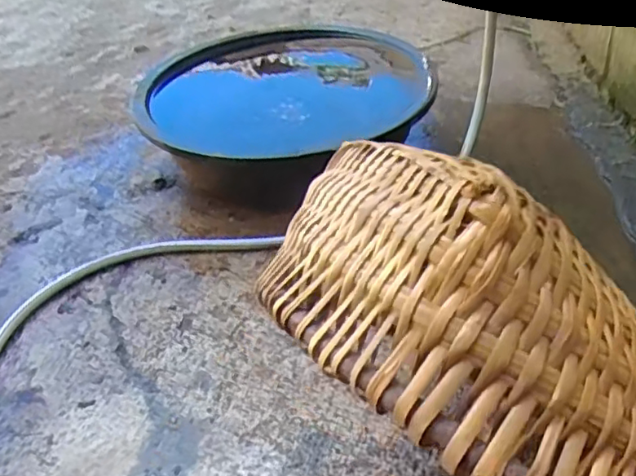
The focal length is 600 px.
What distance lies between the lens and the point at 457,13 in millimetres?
2338

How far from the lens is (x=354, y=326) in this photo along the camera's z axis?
39.5cm

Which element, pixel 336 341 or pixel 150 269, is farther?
pixel 150 269

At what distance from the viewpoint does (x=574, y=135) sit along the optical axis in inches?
58.00

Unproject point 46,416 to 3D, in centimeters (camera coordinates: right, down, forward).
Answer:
(-43.0, 28.2, 95.7)

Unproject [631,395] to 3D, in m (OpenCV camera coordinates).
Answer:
(0.193, 0.097, 0.372)

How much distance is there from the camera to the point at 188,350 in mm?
1041

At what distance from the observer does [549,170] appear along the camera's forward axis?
1.604 meters

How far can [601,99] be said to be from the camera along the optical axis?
5.144 feet

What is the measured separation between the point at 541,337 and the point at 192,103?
4.029 feet

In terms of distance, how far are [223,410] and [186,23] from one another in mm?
1896

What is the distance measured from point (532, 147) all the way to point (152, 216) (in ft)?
3.330

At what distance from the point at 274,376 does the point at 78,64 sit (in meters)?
1.683

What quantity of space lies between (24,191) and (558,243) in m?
1.433

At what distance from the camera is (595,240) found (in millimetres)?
1171

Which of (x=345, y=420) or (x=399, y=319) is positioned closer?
(x=399, y=319)

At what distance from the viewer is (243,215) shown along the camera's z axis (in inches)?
54.13

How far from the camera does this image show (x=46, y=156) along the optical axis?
1.635m

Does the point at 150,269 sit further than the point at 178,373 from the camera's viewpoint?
Yes

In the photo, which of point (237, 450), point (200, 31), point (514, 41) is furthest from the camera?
point (200, 31)

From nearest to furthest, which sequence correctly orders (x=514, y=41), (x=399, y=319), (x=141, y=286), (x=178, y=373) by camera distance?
(x=399, y=319) → (x=178, y=373) → (x=141, y=286) → (x=514, y=41)

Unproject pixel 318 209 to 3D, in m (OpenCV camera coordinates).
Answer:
(0.000, -0.023, 0.486)

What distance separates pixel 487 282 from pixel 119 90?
1.879 m
